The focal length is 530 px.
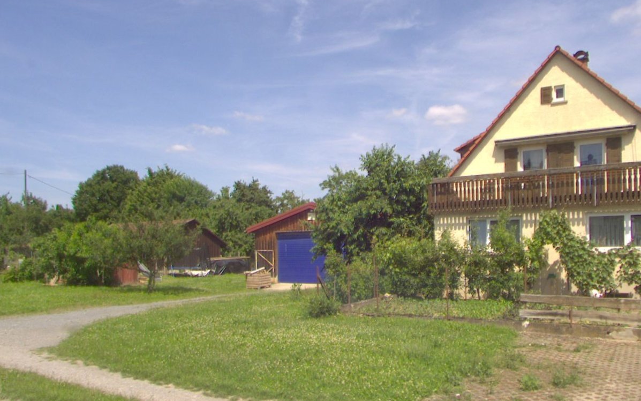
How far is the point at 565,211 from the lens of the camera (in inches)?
718

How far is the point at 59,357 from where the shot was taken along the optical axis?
9.67 m

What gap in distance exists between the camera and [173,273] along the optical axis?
129 ft

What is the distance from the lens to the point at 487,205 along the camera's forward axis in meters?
19.6

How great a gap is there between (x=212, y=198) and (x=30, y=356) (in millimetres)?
53980

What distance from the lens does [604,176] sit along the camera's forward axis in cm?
1745

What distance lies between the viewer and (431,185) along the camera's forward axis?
2514 cm

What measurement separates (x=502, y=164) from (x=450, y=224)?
3.55m

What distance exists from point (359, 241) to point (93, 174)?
2215 inches

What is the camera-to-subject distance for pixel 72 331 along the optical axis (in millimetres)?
13439

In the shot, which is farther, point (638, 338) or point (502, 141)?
point (502, 141)

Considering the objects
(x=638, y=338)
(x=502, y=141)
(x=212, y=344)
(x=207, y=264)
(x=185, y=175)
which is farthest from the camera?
(x=185, y=175)

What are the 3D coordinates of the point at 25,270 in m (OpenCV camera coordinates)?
(-18.21, 4.22, 32.79)

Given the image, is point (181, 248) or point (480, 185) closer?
point (480, 185)

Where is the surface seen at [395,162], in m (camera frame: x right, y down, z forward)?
(3.79, -1.82, 26.70)

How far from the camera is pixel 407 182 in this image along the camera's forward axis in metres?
25.3

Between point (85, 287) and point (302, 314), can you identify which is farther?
point (85, 287)

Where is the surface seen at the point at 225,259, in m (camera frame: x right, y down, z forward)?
(-8.34, 4.98, 46.13)

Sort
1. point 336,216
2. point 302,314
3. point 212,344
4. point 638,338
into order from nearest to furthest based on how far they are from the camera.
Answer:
1. point 212,344
2. point 638,338
3. point 302,314
4. point 336,216

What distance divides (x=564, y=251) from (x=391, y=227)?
8583 mm

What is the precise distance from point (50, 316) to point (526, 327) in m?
14.7

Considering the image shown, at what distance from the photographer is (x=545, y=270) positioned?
1849 centimetres

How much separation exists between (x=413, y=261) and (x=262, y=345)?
10.8 m
